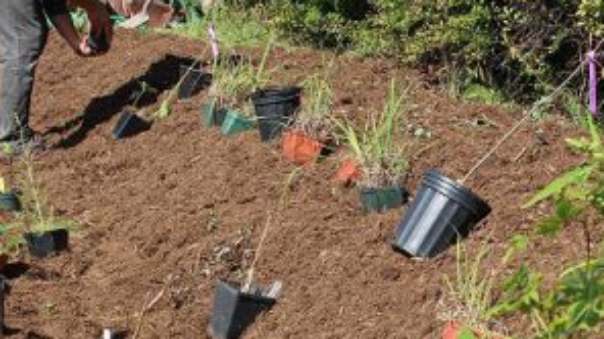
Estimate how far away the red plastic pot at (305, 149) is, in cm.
784.8
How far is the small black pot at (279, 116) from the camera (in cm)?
845.3
